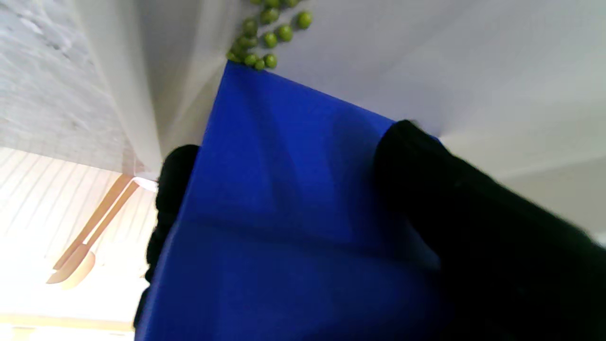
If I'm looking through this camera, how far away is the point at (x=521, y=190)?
Somewhere near 6.4in.
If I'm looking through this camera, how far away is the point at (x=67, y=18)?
Somewhere near 3.9in.
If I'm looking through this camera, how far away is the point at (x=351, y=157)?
Somewhere near 3.8in.
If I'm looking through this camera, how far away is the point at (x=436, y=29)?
Somewhere near 3.1in.
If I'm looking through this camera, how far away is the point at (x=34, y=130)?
Somewhere near 9.2in.
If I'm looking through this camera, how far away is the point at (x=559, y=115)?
Somewhere near 4.3in.
